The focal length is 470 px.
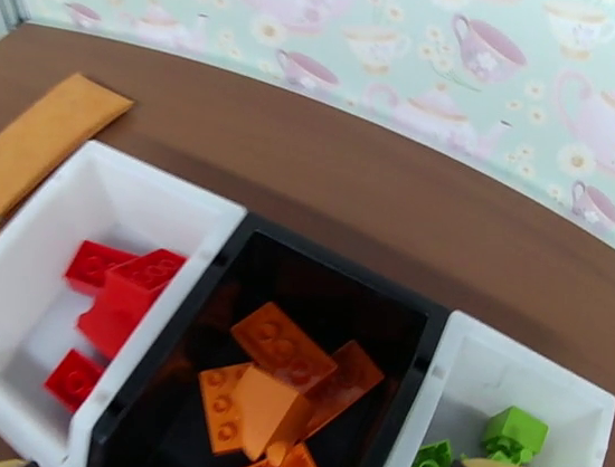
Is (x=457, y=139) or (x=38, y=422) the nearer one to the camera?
(x=38, y=422)

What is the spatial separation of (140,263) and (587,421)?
0.937ft

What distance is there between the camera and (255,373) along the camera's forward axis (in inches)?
8.78

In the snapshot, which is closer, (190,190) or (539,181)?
(190,190)

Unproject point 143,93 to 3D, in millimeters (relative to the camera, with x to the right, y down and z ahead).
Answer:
(-155, -138, 422)

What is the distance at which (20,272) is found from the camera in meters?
0.247

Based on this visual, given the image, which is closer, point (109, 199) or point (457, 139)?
point (109, 199)

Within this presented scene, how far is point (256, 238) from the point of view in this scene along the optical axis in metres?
0.249

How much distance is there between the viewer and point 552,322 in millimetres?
318

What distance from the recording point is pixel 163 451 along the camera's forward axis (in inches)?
9.55

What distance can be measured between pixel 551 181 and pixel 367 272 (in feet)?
0.889

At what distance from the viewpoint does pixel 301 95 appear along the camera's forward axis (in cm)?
43.1

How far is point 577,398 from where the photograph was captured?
210 millimetres

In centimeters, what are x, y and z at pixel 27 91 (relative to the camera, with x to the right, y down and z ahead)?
(-29.7, -16.1, 42.3)

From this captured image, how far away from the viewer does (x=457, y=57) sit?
361 mm

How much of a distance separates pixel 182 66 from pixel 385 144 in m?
0.219

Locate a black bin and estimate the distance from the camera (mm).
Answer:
[160, 442], 244 mm

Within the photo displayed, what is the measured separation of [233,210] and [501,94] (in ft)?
0.859

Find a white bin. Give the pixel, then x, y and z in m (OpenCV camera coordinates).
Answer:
[539,383], at (0.127, 0.077, 0.218)
